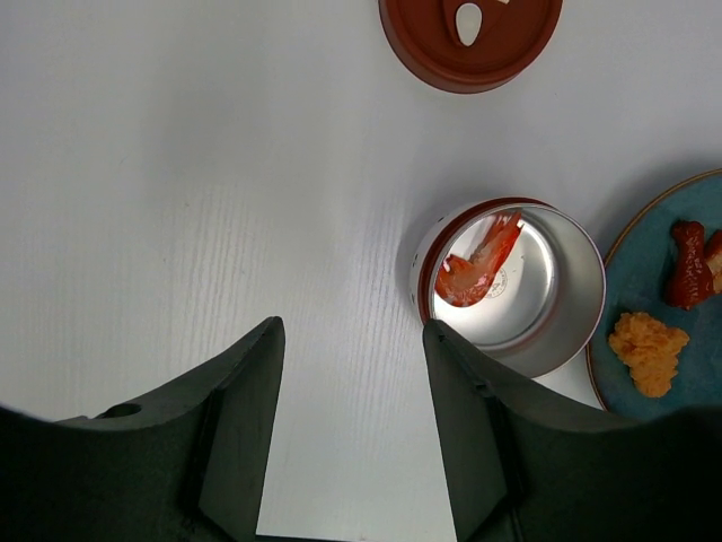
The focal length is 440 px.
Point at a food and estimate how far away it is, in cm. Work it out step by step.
Pixel: (648, 347)
Endpoints: (610, 337), (675, 368)
Span in pixels = √((675 - 610)² + (368 - 337)²) = 72 px
True span ≈ 4.8 cm
Distance = focal length × true span / span in pixels = 440 × 4.8 / 72 = 29.3 cm
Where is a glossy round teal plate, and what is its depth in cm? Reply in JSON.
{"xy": [640, 260], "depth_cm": 30.9}
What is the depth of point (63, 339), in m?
0.294
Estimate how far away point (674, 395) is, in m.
0.331
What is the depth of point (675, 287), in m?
0.308
